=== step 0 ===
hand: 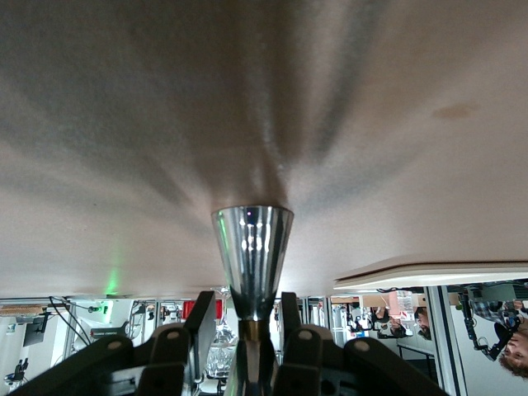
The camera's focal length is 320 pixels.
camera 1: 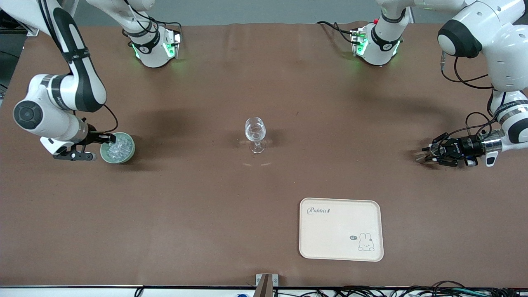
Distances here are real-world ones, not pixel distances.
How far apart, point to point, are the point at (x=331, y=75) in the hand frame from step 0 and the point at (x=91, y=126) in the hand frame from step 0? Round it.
Around 6 centimeters

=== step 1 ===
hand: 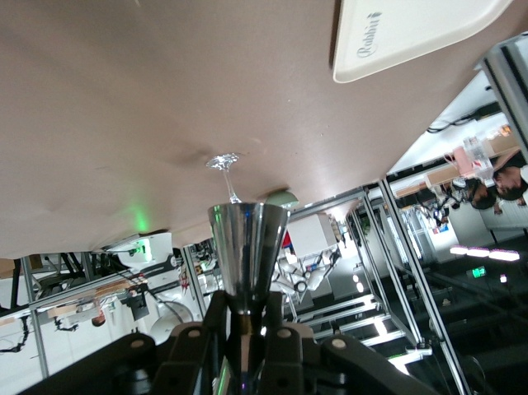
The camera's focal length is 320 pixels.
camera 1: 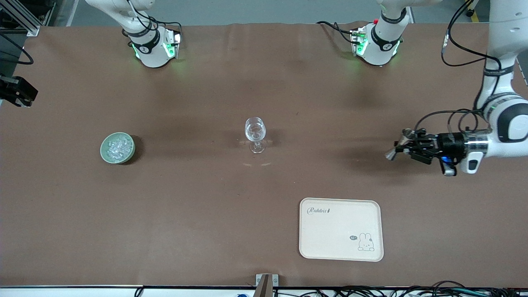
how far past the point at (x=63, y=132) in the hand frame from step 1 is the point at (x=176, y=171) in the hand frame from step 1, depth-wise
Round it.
Around 25 centimeters

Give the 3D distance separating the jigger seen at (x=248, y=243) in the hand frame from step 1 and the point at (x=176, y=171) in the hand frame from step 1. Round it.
Around 52 centimeters

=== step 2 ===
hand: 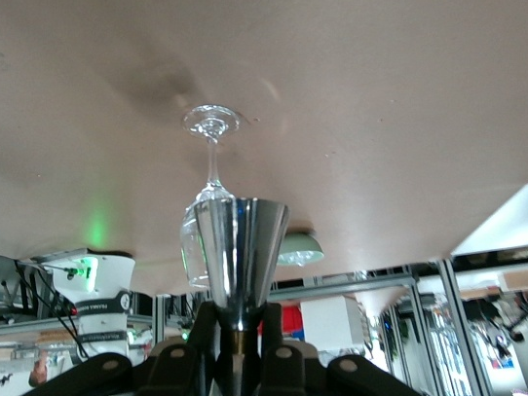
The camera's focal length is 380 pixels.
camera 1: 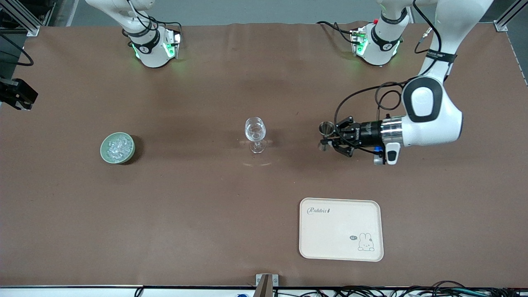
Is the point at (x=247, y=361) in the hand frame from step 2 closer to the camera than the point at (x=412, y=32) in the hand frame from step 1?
Yep

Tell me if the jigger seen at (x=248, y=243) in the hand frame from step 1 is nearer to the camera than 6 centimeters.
Nope

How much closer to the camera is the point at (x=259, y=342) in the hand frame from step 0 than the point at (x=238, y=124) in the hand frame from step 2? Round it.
34 centimeters

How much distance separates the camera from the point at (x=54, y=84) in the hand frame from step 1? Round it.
Around 29 centimeters

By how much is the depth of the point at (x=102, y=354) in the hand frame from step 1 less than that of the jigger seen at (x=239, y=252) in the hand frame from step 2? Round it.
3 centimeters

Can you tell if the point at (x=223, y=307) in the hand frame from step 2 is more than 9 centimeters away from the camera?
Yep

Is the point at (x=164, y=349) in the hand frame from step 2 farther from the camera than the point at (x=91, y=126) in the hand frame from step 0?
Yep

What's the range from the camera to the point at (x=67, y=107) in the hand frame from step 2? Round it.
Around 41 centimeters

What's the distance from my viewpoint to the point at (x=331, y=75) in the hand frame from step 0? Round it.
Around 6 centimeters

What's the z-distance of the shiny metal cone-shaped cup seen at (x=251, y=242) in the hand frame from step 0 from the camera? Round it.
Around 14 centimeters

